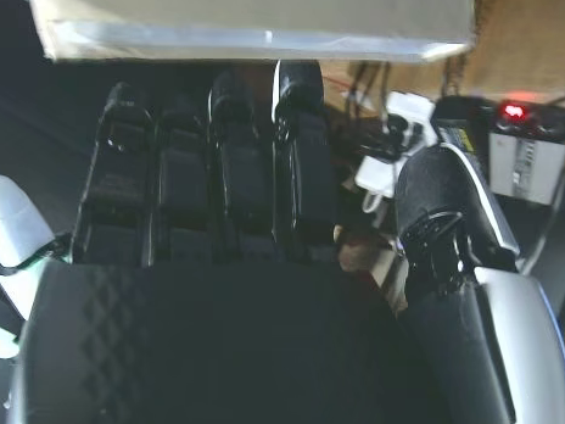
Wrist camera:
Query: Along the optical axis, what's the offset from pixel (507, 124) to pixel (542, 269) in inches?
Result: 19 in
